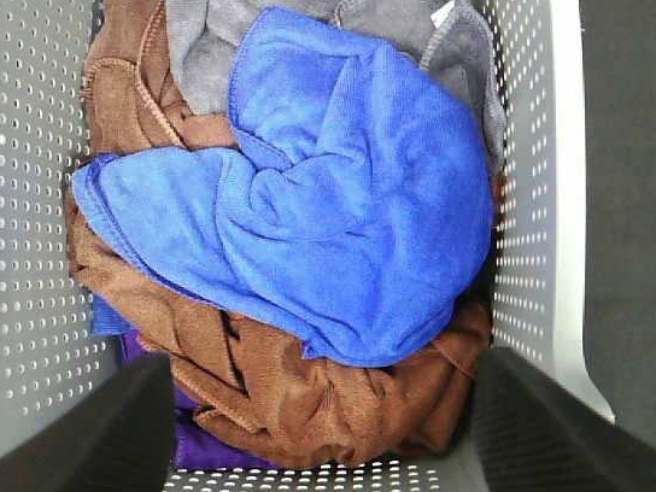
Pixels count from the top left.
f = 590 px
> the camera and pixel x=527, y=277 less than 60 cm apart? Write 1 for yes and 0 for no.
1
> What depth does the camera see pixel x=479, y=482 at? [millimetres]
about 303 mm
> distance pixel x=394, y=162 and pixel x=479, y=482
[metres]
about 0.170 m
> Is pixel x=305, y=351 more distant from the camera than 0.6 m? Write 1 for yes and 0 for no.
0
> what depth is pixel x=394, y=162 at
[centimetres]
about 32.5 cm
